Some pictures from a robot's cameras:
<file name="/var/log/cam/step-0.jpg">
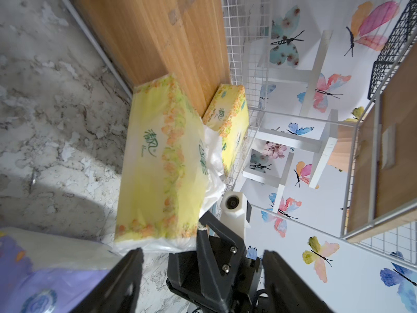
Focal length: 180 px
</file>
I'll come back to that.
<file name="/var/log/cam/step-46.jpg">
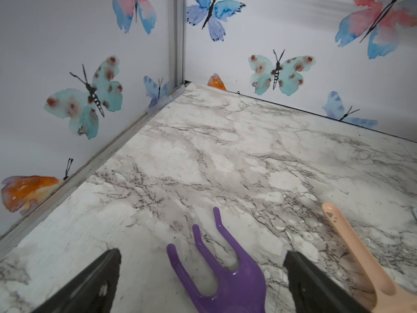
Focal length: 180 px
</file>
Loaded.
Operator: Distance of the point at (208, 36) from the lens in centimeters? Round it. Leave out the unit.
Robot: 44
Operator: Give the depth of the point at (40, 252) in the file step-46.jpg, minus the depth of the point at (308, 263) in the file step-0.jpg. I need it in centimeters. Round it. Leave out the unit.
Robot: -42
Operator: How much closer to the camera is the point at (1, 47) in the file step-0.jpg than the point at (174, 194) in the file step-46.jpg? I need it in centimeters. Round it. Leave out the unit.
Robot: 14
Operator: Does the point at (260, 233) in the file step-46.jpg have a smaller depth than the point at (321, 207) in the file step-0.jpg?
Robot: Yes
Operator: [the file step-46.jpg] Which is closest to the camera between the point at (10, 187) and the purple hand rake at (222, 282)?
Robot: purple hand rake at (222, 282)
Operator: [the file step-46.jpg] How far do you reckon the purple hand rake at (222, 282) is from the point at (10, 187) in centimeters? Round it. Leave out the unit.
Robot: 29
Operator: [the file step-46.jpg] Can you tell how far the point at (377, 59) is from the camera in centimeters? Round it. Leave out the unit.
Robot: 38
